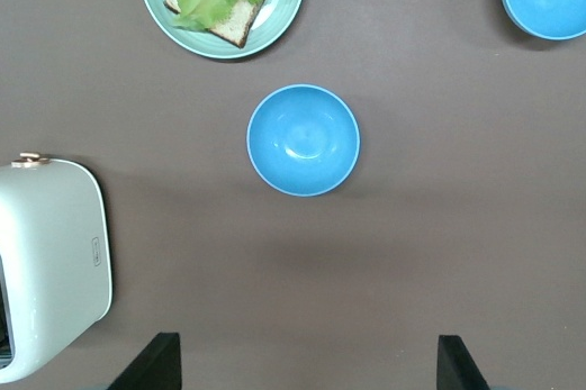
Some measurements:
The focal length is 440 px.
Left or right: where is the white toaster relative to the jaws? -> left
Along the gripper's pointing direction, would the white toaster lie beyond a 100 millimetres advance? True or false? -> true
